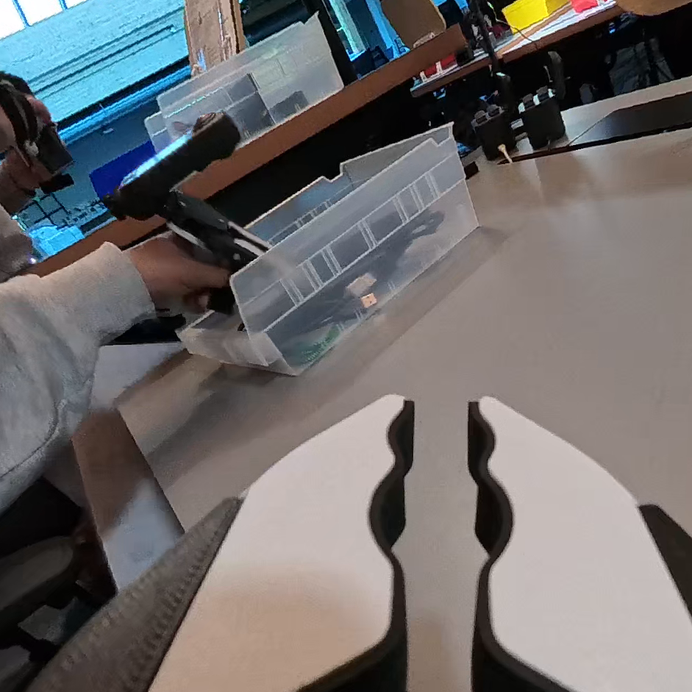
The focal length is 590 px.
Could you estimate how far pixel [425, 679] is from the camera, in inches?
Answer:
About 8.0 inches
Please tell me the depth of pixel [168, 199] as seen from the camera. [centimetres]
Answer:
About 57.0 centimetres
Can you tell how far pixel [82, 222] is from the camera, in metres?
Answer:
About 4.245 metres
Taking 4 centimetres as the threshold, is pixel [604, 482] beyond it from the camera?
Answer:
Yes
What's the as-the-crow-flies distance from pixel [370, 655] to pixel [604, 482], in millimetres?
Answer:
About 51 millimetres
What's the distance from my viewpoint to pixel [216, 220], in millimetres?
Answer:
About 597 millimetres
